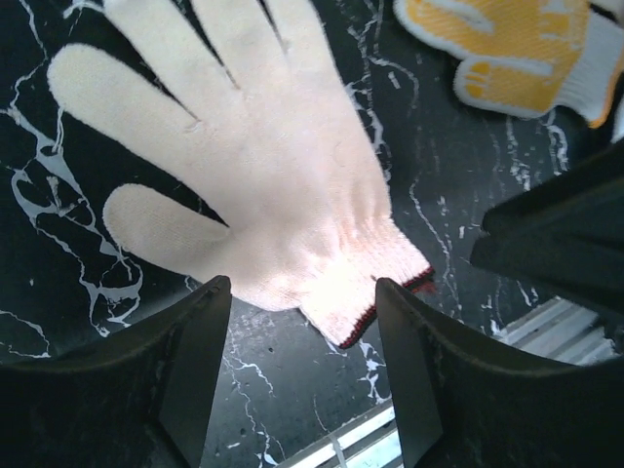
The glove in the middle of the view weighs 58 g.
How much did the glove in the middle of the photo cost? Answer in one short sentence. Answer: The photo doesn't show what it cost.
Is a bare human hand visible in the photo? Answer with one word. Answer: No
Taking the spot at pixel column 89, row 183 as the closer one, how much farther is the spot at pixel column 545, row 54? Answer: Around 83 millimetres, I think.
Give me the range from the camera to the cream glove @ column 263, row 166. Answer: About 193 millimetres from the camera.
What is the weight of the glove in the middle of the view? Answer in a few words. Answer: 58 g
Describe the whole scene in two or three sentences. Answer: A pale knitted glove with a dark red edge on its cuff lies on a black surface with white marble-like veins. Part of a yellow-and-white item is visible at the top right, and metallic strips run along the lower right. Dark gripper parts reach into the view from the bottom and the right.
